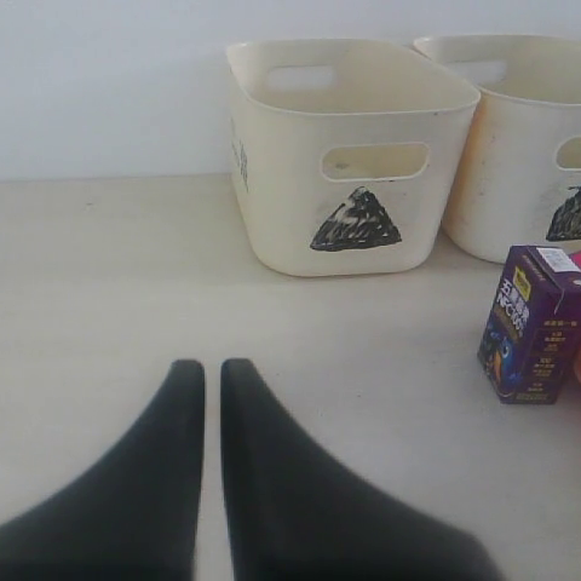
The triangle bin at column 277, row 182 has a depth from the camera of 45.4 cm.
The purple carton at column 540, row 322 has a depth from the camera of 33.6 cm.
